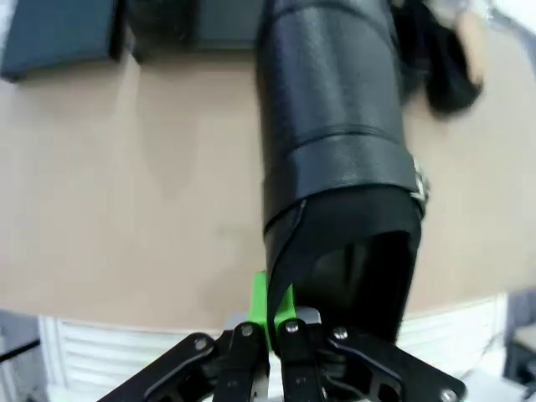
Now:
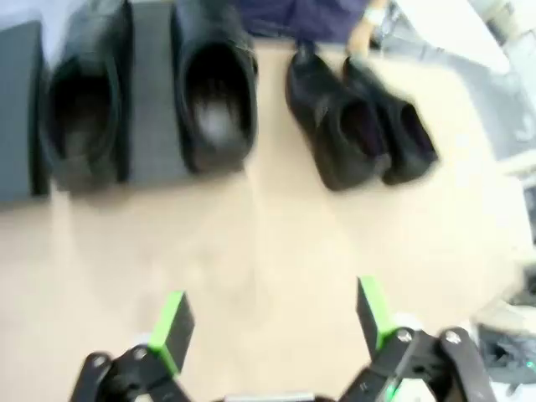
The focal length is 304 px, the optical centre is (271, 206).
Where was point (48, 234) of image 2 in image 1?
[114, 95]
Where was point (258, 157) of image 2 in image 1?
hidden
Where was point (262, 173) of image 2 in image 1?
hidden
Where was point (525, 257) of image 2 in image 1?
out of view
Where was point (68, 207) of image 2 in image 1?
[137, 76]
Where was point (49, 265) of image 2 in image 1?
[108, 119]
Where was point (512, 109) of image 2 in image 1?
out of view
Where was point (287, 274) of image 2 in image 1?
hidden
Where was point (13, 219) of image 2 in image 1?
[86, 82]
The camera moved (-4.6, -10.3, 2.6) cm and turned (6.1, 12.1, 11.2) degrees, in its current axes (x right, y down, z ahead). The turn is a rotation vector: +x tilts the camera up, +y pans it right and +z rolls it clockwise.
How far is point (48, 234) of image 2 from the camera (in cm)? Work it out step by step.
In image 1: (114, 95)
Lens distortion: too large to triangulate
Depth by eye ≈ 30.7 cm
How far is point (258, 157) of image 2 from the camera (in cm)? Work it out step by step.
In image 1: hidden, so can't triangulate
Depth by eye ≈ 42.4 cm
